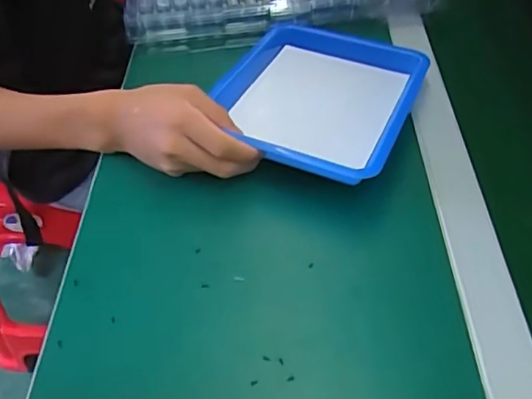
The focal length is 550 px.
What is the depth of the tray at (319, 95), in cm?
53.3
